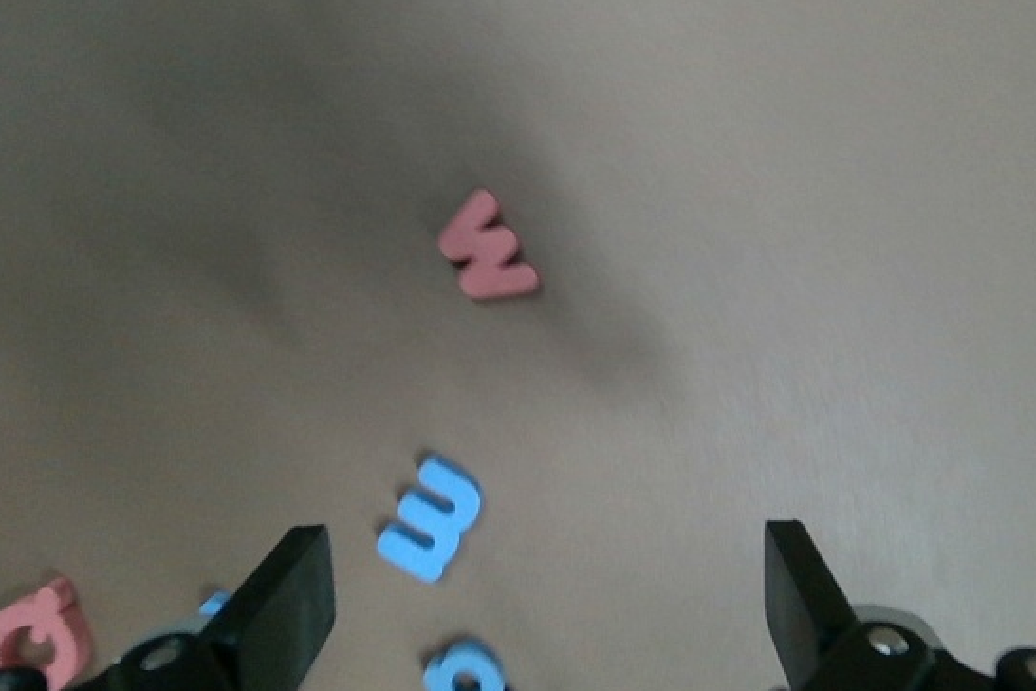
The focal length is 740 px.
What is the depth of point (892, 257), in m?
0.251
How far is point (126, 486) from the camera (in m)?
0.249
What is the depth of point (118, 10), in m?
0.246
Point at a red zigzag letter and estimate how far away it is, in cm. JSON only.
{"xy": [473, 242], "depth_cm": 23.9}
